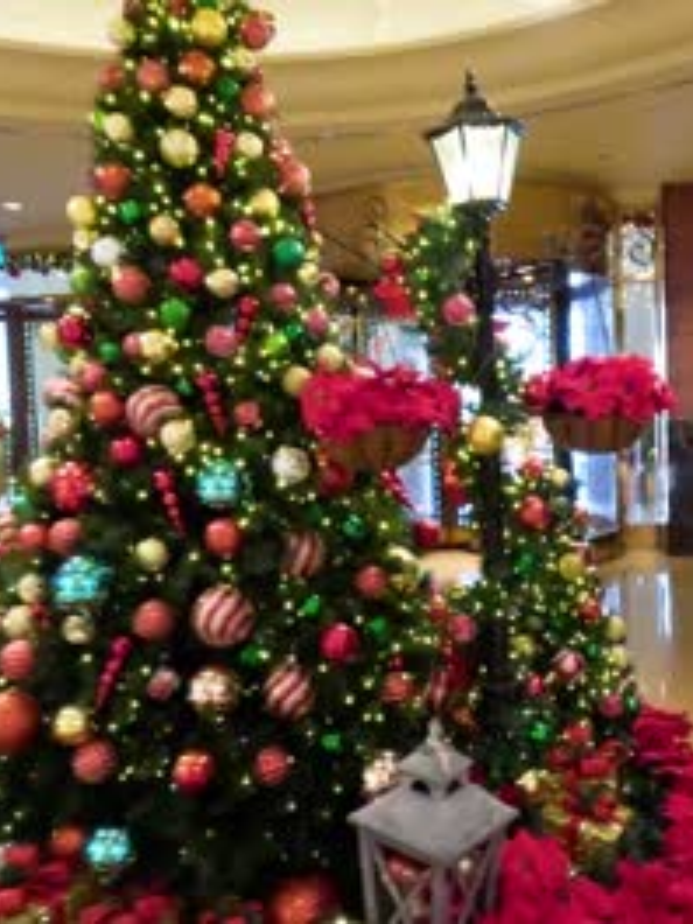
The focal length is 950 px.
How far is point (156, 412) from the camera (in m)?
2.227
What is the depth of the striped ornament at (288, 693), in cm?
218.2
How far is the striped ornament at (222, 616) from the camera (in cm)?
215.2
